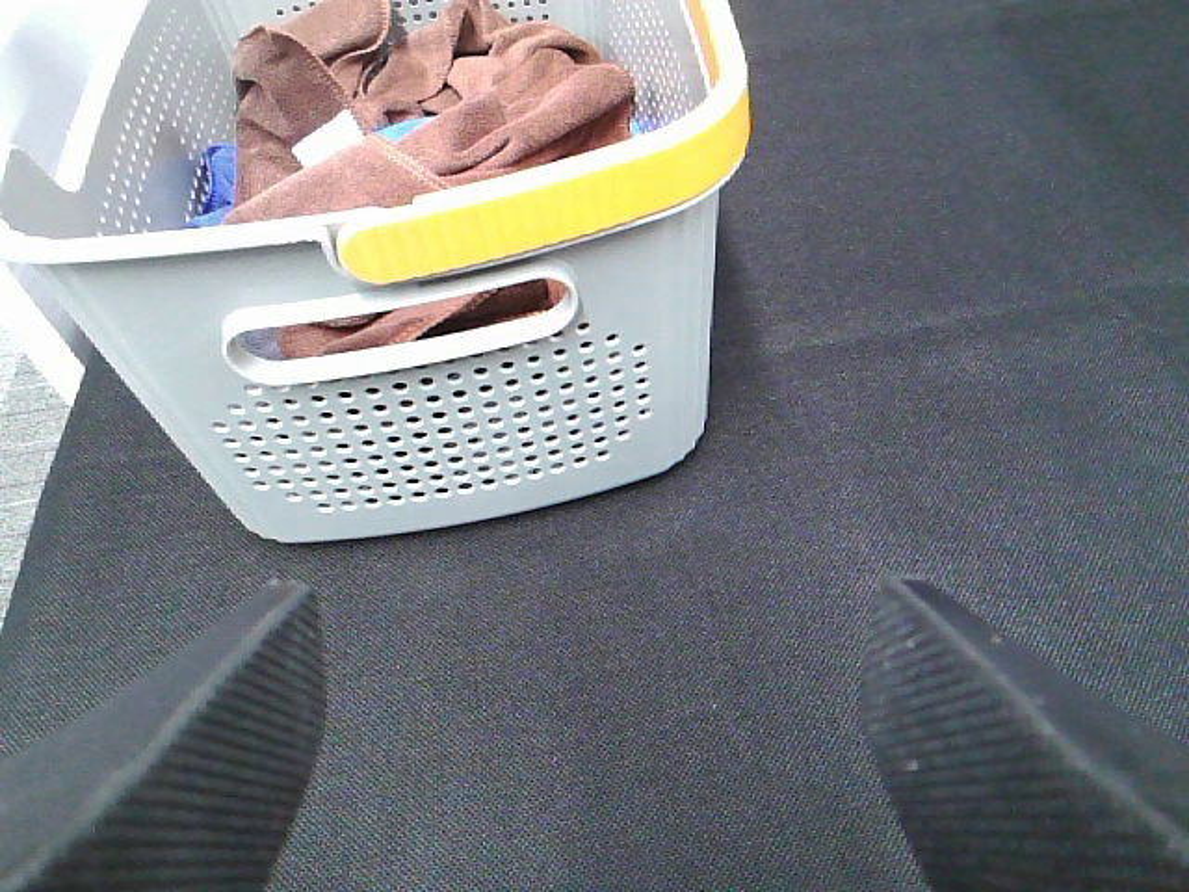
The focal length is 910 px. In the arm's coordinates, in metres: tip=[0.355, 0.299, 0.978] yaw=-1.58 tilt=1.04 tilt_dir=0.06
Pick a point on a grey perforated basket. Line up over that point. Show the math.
Grey perforated basket: at (467, 420)
Where the gripper would land: below the image
Gap right in the image: about -0.067 m
Gap up in the image: about 0.174 m
Image right, in the arm's axes = (cos(yaw), sin(yaw)) = (cos(-1.58), sin(-1.58)) = (-0.009, -1.000)
Image up, in the arm's axes = (-sin(yaw), cos(yaw)) = (1.000, -0.009)
Move = gap right * image right + gap up * image up = -0.067 * (-0.009, -1.000) + 0.174 * (1.000, -0.009) = (0.175, 0.065) m
Target = tip + move = (0.355, 0.299) + (0.175, 0.065) = (0.530, 0.364) m
Length of the move = sqrt(0.175^2 + 0.065^2) = 0.187 m
Lined up already (within 0.02 m)? 0.187 >= 0.02, so no
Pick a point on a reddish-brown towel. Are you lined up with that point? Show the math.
Reddish-brown towel: at (467, 103)
Where the gripper would land: below the image
Gap right in the image: about -0.074 m
Gap up in the image: about 0.346 m
Image right, in the arm's axes = (cos(yaw), sin(yaw)) = (cos(-1.58), sin(-1.58)) = (-0.009, -1.000)
Image up, in the arm's axes = (-sin(yaw), cos(yaw)) = (1.000, -0.009)
Move = gap right * image right + gap up * image up = -0.074 * (-0.009, -1.000) + 0.346 * (1.000, -0.009) = (0.347, 0.071) m
Target = tip + move = (0.355, 0.299) + (0.347, 0.071) = (0.702, 0.370) m
Length of the move = sqrt(0.347^2 + 0.071^2) = 0.354 m
Lined up (within 0.02 m)? 0.354 >= 0.02, so no
